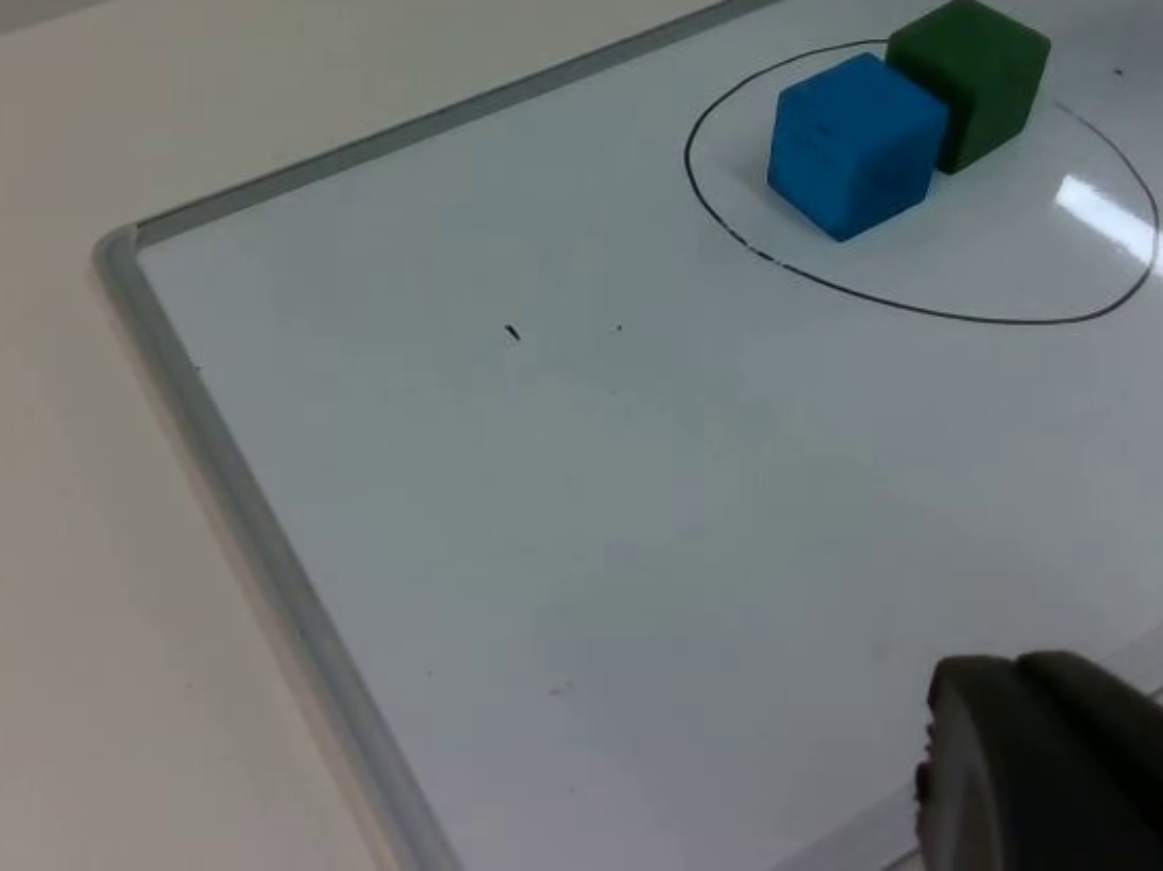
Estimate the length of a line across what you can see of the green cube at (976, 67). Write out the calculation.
True size ≈ 6.6 cm
Endpoints: (945, 5), (1011, 137)
Size in pixels = √((1011 − 945)² + (137 − 5)²) = 148 px
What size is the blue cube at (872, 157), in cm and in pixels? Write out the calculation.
True size ≈ 7.7 cm
Endpoints: (788, 88), (921, 198)
Size in pixels = √((921 − 788)² + (198 − 88)²) = 173 px
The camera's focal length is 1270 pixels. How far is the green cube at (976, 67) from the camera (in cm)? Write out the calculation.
Depth = focal length × true size / size in pixels = 1270 × 6.6 / 148 = 56.6 cm
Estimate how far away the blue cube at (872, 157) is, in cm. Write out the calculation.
Depth = focal length × true size / size in pixels = 1270 × 7.7 / 173 = 56.5 cm
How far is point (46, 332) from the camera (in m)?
0.54
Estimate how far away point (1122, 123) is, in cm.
59.5
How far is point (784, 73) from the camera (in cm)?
63.4
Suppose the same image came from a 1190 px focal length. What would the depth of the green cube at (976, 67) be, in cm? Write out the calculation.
Depth = focal length × true size / size in pixels = 1190 × 6.6 / 148 = 53.1 cm
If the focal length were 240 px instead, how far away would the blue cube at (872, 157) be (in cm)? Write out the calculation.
Depth = focal length × true size / size in pixels = 240 × 7.7 / 173 = 10.7 cm
